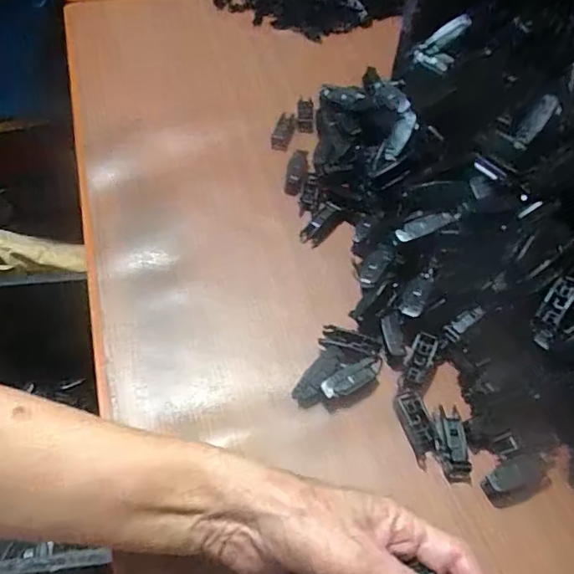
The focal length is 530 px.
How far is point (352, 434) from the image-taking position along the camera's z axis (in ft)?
1.250

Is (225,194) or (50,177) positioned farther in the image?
(50,177)

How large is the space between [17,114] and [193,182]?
0.538m

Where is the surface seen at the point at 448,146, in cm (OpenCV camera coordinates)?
(14.6, -12.7, 47.5)

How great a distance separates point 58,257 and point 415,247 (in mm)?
731

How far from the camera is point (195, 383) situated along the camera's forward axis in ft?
1.324

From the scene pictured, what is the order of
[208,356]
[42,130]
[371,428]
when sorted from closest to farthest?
1. [371,428]
2. [208,356]
3. [42,130]

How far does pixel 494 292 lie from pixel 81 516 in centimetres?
32.0

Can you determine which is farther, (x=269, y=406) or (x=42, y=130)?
(x=42, y=130)

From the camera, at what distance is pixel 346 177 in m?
0.519

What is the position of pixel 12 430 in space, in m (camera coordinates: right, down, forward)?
(-0.137, 0.071, 0.262)

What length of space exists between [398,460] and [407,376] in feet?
0.208

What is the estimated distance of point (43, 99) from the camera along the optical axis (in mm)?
873

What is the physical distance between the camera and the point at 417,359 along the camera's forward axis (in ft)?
1.336

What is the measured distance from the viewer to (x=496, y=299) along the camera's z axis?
404 mm

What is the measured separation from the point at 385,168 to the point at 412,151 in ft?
0.097

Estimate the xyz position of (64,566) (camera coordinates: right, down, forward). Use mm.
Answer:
(-247, 309, 582)

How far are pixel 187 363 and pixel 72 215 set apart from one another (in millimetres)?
710

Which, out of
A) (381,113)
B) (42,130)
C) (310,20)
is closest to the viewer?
(381,113)

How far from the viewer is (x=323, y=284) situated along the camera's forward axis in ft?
1.550

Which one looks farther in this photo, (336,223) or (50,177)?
(50,177)

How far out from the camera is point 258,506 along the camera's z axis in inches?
9.97

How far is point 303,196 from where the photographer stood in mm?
522
